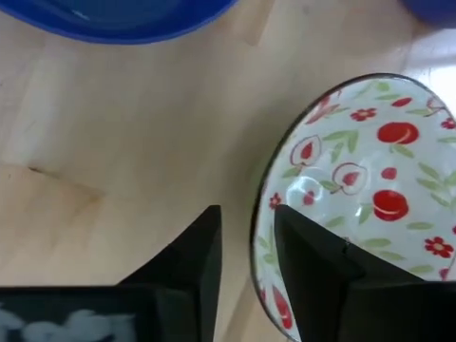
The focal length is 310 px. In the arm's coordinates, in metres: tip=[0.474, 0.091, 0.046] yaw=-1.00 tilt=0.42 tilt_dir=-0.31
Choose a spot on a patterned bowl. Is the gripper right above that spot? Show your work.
Patterned bowl: at (367, 169)
Where the gripper would land: (210, 196)
Error right in the image ≈ 0.084 m
Error up in the image ≈ 0.014 m
Image right, in the arm's axes = (cos(yaw), sin(yaw)) = (cos(-1.00), sin(-1.00)) = (0.540, -0.841)
Image up, in the arm's axes = (-sin(yaw), cos(yaw)) = (0.841, 0.540)
Move = error right × image right + error up × image up = 0.084 × (0.540, -0.841) + 0.014 × (0.841, 0.540) = (0.057, -0.063) m
New position = tip + move = (0.474, 0.091) + (0.057, -0.063) = (0.531, 0.028) m
Distance to move = √(0.057² + (-0.063)²) = 0.085 m
Lined up (within 0.02 m)? 0.085 ≥ 0.02, so no
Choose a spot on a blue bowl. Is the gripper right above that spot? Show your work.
Blue bowl: at (107, 22)
Where the gripper would land: (210, 196)
Error right in the image ≈ -0.049 m
Error up in the image ≈ 0.080 m
Image right, in the arm's axes = (cos(yaw), sin(yaw)) = (cos(-1.00), sin(-1.00)) = (0.540, -0.841)
Image up, in the arm's axes = (-sin(yaw), cos(yaw)) = (0.841, 0.540)
Move = error right × image right + error up × image up = -0.049 × (0.540, -0.841) + 0.080 × (0.841, 0.540) = (0.041, 0.084) m
New position = tip + move = (0.474, 0.091) + (0.041, 0.084) = (0.515, 0.175) m
Distance to move = √(0.041² + 0.084²) = 0.093 m
Lined up (within 0.02 m)? 0.093 ≥ 0.02, so no
